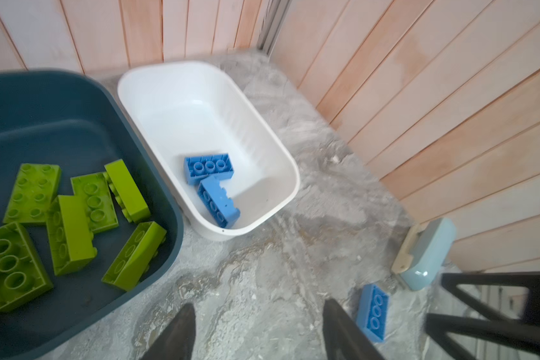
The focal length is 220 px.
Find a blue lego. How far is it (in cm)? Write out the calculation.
Pixel: (212, 195)
Edges: (202, 179), (233, 223)
Span in pixels = sqrt((233 - 202)^2 + (223 - 179)^2) = 54 px
Actual span ≈ 6.6 cm
Depth = focal length * actual span / span in pixels = 220 * 6.6 / 54 = 26.9 cm
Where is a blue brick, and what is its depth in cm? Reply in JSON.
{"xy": [373, 300], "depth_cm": 30.9}
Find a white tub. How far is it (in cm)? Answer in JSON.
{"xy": [193, 115], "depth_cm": 35.5}
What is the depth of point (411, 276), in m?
0.345
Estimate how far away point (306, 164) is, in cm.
41.7
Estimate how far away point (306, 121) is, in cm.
48.0
